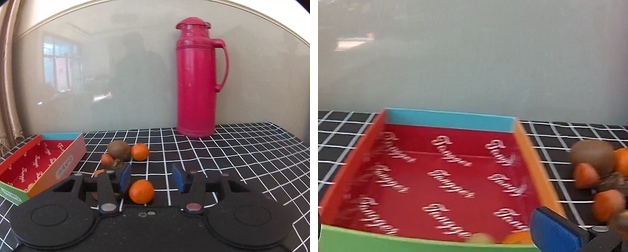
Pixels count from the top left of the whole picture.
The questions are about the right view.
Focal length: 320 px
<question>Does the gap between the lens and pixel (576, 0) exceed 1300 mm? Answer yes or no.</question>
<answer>No.</answer>
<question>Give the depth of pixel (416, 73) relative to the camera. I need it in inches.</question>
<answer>About 22.5 in.</answer>
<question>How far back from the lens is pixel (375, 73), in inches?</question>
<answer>About 22.3 in.</answer>
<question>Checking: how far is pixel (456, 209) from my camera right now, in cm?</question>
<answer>About 30.5 cm.</answer>
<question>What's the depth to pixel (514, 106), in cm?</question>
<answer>About 59.8 cm.</answer>
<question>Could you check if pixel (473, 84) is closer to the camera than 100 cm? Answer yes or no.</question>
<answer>Yes.</answer>
